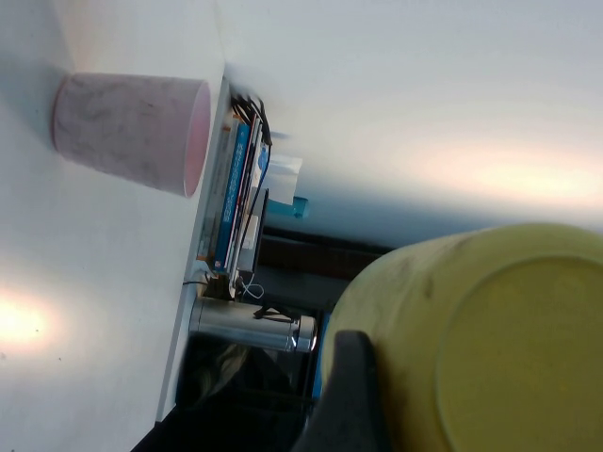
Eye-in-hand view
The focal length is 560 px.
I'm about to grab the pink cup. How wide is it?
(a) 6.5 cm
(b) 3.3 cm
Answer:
a
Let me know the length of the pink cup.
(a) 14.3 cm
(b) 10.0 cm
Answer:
b
